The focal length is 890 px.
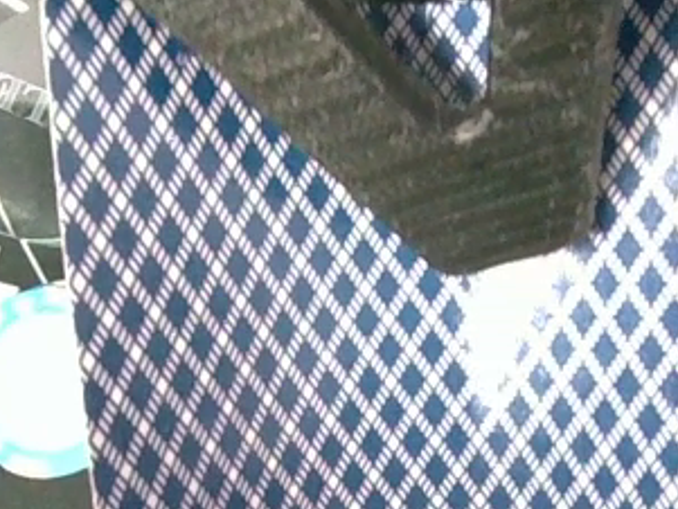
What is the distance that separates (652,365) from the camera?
0.236ft

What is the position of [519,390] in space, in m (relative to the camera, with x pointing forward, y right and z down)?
(0.073, 0.015, 0.011)

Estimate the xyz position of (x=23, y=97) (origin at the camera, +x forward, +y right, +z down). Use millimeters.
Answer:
(207, -71, -35)

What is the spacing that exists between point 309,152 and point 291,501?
0.097 feet

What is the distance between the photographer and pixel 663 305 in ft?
0.23

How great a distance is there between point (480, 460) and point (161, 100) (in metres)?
0.04

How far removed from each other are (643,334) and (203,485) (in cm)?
3.9

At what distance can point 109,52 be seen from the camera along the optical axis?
0.07 m

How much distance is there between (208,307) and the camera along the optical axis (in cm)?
7.4

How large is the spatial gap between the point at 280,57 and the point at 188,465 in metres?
0.03

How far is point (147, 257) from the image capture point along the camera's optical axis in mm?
74

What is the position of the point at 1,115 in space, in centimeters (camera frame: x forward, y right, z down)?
(20.7, -7.6, -3.1)

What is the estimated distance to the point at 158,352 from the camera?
2.92 inches

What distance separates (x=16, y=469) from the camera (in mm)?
184

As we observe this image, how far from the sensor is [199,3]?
6.5 cm

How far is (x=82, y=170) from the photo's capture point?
74 millimetres

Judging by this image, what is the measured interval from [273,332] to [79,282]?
0.02 metres

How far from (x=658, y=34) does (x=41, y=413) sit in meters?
0.15
